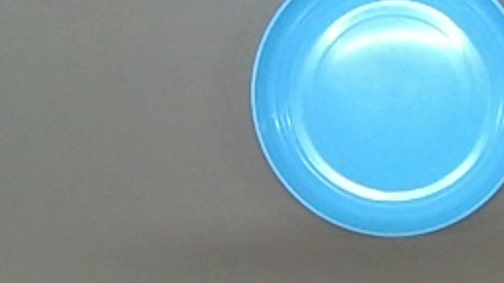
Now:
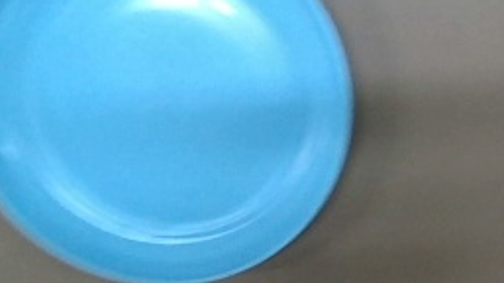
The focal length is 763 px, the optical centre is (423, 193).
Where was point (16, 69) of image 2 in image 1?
[290, 73]
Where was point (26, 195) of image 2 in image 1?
[289, 166]
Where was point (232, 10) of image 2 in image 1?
[445, 31]
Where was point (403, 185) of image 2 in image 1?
out of view
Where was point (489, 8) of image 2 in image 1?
out of view
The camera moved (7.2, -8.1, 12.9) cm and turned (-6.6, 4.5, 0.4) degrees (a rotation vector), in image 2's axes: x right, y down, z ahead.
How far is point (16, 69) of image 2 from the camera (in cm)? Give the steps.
In image 1: (290, 73)
Lens distortion: small
Without the rotation = (290, 73) rotated by (6.6, -4.5, -0.4) degrees = (222, -21)
Disparity in x = 222 - 16 = 206 px
Pixels from centre = 222 - 423 = -201 px
Depth = (focal length · move right - pixels from centre · move ahead) / disparity = (763 · 7.2 - (-201) · 12.9) / 206 = (5493.6 - (-2592.9)) / 206 = 8086.5 / 206 = 39.3 cm
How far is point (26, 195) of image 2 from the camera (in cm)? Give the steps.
In image 1: (289, 166)
Lens distortion: small
Without the rotation = (289, 166) rotated by (6.6, -4.5, -0.4) degrees = (224, 77)
Disparity in x = 224 - 26 = 198 px
Pixels from centre = 224 - 423 = -199 px
Depth = (focal length · move right - pixels from centre · move ahead) / disparity = (763 · 7.2 - (-199) · 12.9) / 198 = (5493.6 - (-2567.1)) / 198 = 8060.7 / 198 = 40.7 cm
